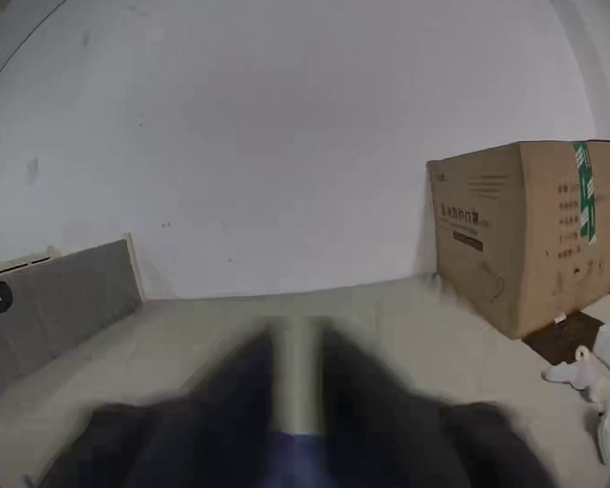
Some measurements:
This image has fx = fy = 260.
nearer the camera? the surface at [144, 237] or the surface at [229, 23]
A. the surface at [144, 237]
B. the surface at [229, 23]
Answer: B
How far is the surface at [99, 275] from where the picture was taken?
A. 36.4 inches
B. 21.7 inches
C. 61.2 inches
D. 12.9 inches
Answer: A
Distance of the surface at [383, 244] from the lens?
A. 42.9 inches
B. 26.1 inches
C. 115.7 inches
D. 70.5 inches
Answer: A
